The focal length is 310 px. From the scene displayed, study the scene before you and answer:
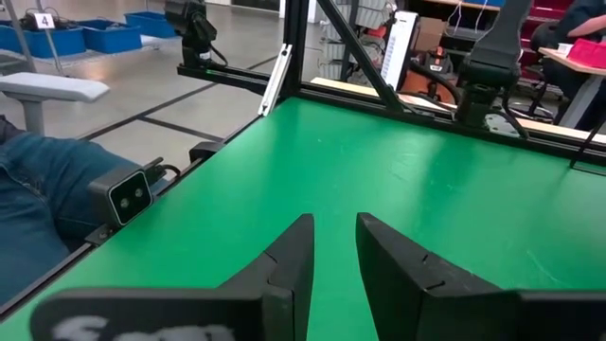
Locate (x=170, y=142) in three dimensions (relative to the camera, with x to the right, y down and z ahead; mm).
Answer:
(-838, -181, 1928)

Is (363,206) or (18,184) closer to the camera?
(363,206)

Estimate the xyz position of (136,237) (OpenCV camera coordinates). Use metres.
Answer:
(-0.153, 0.060, 0.280)

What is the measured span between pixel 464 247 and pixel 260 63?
10.067ft

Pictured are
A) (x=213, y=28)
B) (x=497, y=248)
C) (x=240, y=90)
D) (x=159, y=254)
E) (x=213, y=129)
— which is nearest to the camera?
(x=159, y=254)

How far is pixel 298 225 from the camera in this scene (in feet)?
0.308

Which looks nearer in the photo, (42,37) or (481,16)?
(42,37)

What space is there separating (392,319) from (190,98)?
8.977ft

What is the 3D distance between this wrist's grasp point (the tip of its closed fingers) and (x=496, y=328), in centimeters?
7.1

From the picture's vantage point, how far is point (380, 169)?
16.91 inches

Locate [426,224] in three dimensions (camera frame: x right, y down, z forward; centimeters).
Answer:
(13.6, 5.8, 34.2)

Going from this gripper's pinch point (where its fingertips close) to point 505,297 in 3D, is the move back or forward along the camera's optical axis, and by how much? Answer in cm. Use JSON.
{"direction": "back", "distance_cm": 7.1}

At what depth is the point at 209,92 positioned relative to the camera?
272.1 centimetres

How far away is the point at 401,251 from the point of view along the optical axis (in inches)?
2.97

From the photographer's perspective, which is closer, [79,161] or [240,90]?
[79,161]

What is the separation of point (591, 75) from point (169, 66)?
137.59 inches

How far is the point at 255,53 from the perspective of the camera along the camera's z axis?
10.870 feet

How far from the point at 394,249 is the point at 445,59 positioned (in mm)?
3056

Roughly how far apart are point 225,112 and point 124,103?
0.778 metres

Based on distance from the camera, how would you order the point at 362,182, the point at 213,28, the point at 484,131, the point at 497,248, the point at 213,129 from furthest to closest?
1. the point at 213,129
2. the point at 213,28
3. the point at 484,131
4. the point at 362,182
5. the point at 497,248

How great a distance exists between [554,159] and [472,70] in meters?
0.201

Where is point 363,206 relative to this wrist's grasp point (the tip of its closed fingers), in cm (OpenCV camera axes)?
(5.7, 2.1, 24.7)

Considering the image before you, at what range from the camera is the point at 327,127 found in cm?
52.7

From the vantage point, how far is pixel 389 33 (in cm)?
215.0

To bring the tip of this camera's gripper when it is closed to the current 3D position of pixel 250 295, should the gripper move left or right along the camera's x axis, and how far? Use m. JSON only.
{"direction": "left", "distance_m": 0.017}

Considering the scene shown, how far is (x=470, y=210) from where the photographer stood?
0.371 m

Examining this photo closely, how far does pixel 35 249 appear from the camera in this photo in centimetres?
54.4
